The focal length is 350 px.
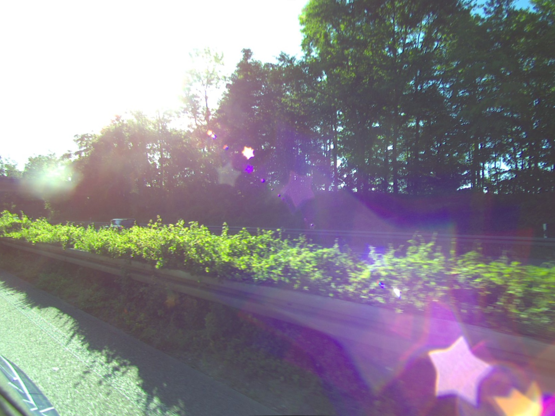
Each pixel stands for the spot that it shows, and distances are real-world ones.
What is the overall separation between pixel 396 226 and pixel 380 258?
7912 millimetres

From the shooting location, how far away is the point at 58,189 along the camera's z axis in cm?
5076

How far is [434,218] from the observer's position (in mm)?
19677

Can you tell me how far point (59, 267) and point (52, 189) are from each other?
4862 centimetres

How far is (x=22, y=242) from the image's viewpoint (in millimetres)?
10245

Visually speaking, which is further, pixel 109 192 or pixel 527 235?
pixel 109 192

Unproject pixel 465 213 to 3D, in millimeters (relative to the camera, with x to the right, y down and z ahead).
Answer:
(10583, 313, 19019)

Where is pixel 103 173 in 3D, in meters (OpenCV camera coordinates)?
(-20.59, -3.94, 42.12)

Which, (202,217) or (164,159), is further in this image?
(164,159)

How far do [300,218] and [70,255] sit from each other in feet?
64.8

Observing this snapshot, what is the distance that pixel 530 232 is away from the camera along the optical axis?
15842 mm

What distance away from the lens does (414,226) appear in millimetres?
19951

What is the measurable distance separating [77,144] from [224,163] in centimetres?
4274

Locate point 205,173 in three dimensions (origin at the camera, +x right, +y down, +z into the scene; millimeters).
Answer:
(-6705, -3172, 32753)

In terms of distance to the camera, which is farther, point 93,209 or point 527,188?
point 93,209

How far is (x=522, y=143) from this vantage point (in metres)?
16.5

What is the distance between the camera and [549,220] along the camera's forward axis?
15177 mm

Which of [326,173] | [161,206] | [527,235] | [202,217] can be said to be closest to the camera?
[527,235]

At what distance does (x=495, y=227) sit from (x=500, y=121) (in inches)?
236

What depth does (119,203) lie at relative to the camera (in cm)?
4845

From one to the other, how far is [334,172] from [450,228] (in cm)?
817

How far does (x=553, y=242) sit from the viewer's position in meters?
12.5

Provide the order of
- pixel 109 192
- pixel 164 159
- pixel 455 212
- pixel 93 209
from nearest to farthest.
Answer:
pixel 455 212 → pixel 164 159 → pixel 109 192 → pixel 93 209
